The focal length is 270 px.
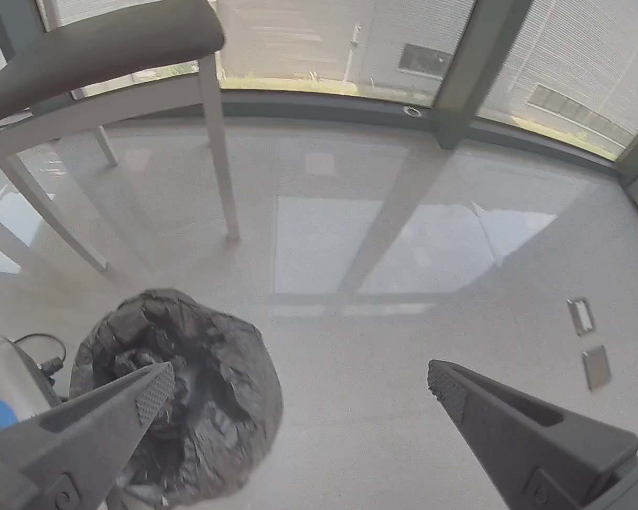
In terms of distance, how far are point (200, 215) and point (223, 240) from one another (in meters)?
0.098

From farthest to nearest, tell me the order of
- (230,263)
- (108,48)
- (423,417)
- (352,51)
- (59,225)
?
(352,51)
(230,263)
(423,417)
(59,225)
(108,48)

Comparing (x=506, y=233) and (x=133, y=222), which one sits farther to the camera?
(x=506, y=233)

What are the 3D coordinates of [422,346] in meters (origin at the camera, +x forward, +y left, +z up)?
(0.535, -0.216, -0.192)

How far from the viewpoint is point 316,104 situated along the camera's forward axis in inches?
32.49

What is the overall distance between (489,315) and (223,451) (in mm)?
618

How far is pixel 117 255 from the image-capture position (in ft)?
1.741

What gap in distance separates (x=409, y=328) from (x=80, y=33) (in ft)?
2.666

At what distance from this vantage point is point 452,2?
0.569 m

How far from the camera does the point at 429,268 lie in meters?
0.632

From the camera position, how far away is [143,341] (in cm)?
26.2

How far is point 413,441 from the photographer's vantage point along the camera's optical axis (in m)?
0.440

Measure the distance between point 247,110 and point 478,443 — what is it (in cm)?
96.7

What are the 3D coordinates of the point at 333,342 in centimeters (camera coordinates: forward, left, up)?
(51.9, -2.9, -17.0)

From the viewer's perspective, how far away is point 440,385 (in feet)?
0.310

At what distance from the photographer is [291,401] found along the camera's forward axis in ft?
1.493

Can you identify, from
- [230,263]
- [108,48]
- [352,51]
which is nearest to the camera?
[108,48]

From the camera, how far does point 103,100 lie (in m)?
0.240

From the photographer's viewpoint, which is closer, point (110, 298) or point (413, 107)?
point (110, 298)

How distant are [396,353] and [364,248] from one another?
0.246m

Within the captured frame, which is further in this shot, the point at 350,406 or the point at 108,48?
the point at 350,406

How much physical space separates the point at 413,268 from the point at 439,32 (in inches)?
29.73

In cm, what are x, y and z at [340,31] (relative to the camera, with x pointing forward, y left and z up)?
(66.3, -7.8, 67.8)
